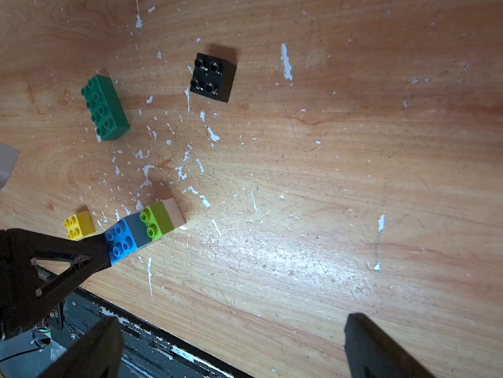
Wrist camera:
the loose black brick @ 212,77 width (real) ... 0.04 m.
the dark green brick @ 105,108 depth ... 0.28 m.
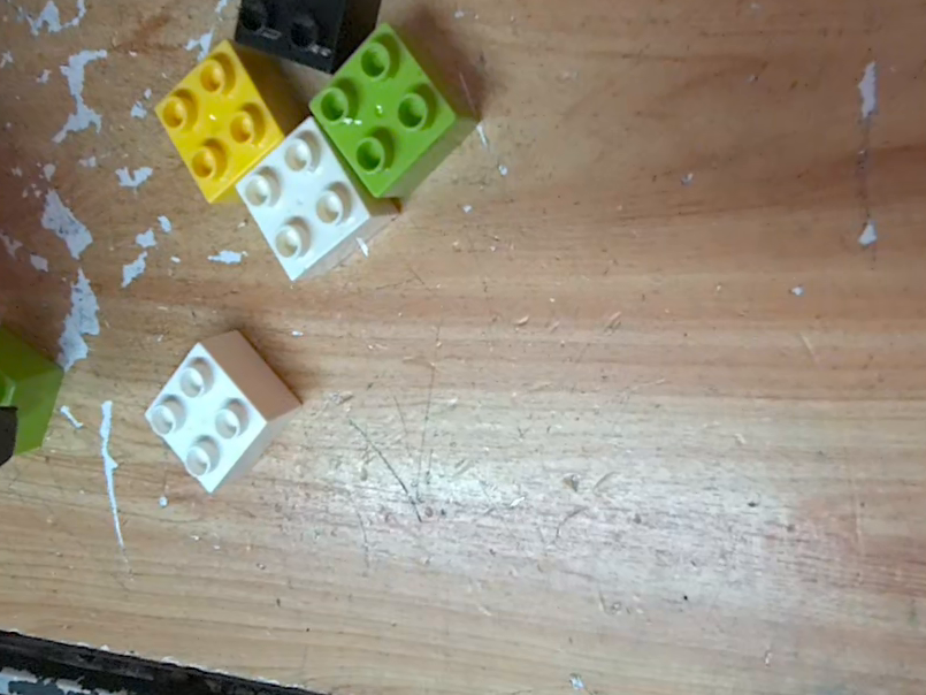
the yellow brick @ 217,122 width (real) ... 0.04 m.
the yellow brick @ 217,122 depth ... 0.23 m.
